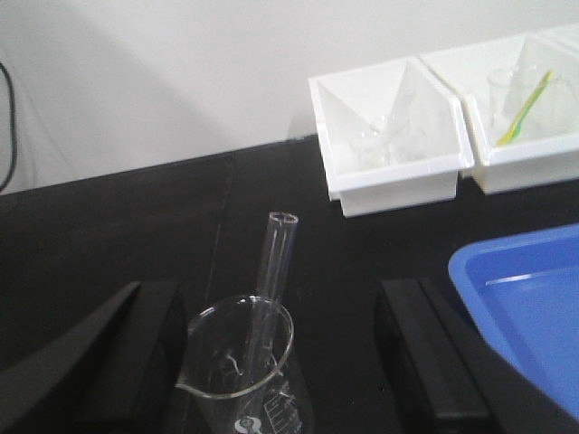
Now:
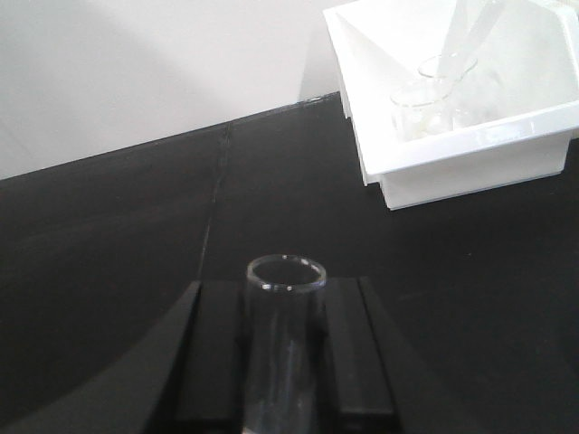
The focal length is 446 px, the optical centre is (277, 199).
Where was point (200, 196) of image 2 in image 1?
[212, 204]
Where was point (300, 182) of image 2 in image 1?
[286, 197]
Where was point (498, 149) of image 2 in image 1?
[413, 181]
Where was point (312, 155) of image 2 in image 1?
[296, 179]
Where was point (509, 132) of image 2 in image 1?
[417, 170]
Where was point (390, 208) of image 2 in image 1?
[345, 216]
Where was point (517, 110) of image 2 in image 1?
[429, 157]
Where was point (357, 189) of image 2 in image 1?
[325, 203]
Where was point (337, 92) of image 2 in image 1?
[316, 135]
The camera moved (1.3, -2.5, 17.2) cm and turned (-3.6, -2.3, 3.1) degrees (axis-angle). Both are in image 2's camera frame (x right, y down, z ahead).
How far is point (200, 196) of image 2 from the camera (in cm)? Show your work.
Match in image 1: (212, 204)
Lens distortion: small
Corrected for the turn = (212, 204) rotated by (3.6, 2.3, -3.1) degrees = (230, 179)
Disparity in x = 230 - 200 = 30 px
Pixels from centre = 230 - 277 = -47 px
Depth = (focal length * move right - pixels from centre * move ahead) / disparity = (446 * 1.3 - (-47) * 17.2) / 30 = (579.8 - (-808.4)) / 30 = 1388.2 / 30 = 46.3 cm
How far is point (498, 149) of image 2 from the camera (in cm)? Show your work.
Match in image 1: (413, 181)
Lens distortion: small
Corrected for the turn = (413, 181) rotated by (3.6, 2.3, -3.1) degrees = (432, 144)
Disparity in x = 432 - 498 = -66 px
Pixels from centre = 432 - 277 = 155 px
Depth = (focal length * move right - pixels from centre * move ahead) / disparity = (446 * 1.3 - 155 * 17.2) / (-66) = (579.8 - 2666) / (-66) = -2086.2 / (-66) = 31.6 cm
